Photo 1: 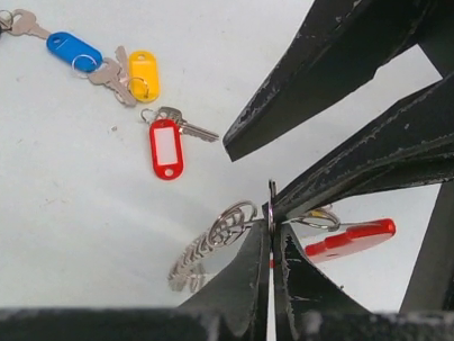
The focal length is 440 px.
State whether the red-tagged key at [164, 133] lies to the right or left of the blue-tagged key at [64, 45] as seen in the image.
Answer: right
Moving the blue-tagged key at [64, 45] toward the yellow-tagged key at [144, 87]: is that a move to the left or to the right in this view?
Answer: right
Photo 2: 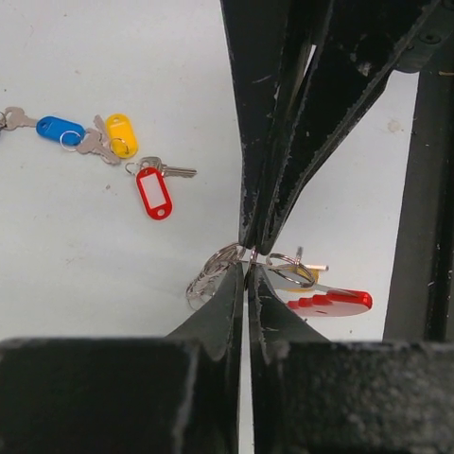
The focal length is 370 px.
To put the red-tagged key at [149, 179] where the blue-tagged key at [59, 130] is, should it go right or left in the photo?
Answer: left
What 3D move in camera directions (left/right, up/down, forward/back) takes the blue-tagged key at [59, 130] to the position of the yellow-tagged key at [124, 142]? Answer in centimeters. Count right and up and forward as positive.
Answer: [6.5, -1.5, -1.4]
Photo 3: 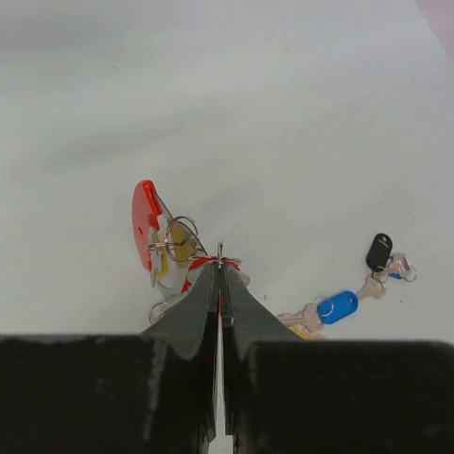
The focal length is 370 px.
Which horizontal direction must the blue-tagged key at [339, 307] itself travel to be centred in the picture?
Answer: left
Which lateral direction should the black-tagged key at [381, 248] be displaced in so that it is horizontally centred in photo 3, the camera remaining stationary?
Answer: left
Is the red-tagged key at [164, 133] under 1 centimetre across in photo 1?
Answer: No.
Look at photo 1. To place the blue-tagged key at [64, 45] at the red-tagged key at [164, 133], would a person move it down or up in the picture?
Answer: down
